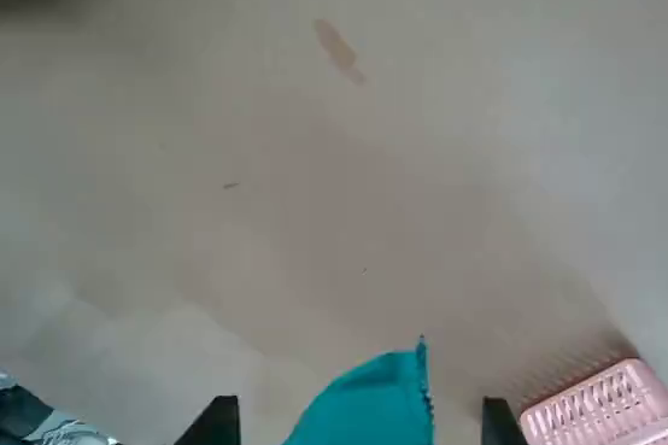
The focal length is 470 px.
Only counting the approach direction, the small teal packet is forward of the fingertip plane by 13 mm.
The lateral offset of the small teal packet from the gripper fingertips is 2 mm left.
